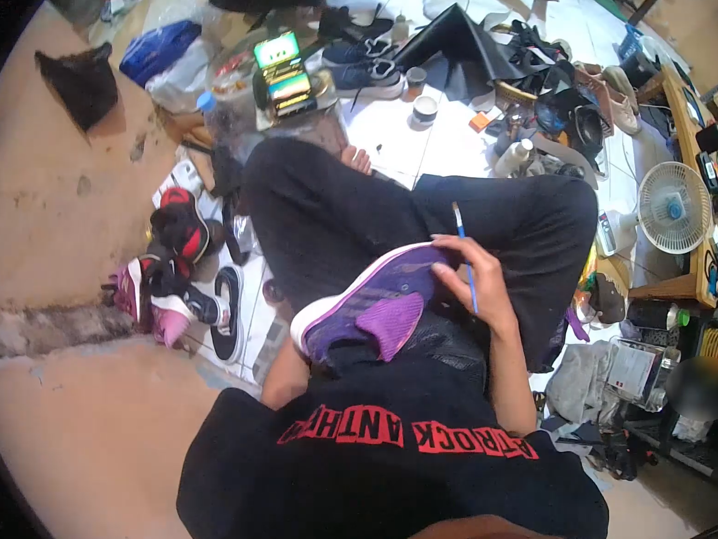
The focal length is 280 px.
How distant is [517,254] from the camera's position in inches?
14.88

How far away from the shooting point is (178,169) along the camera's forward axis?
690mm

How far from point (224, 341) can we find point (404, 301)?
0.525 m

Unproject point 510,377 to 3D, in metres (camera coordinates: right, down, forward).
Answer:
(0.221, 0.164, 0.355)

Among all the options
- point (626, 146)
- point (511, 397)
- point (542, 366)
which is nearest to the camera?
point (511, 397)

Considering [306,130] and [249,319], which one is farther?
[249,319]

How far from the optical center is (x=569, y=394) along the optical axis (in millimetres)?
531

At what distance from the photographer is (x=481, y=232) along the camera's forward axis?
1.345ft

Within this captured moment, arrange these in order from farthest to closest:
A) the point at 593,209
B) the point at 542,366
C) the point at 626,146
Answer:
the point at 626,146
the point at 542,366
the point at 593,209

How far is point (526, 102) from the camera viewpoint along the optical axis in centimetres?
55.3

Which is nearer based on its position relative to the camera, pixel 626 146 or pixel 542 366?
pixel 542 366

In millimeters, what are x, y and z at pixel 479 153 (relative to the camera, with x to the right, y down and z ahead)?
(309, -302, 642)

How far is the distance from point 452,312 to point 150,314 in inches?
28.12

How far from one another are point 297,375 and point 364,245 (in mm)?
256

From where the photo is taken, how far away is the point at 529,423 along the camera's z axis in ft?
1.200

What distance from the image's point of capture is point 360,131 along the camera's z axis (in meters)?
0.685

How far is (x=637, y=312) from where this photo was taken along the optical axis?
519mm

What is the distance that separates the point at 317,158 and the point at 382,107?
47.1 cm

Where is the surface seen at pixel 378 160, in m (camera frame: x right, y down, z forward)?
(0.046, -0.275, 0.676)

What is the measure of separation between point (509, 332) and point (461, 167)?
0.469m

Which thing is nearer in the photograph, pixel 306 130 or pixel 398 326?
pixel 398 326

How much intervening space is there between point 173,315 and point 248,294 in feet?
0.708

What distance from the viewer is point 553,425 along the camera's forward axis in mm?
513
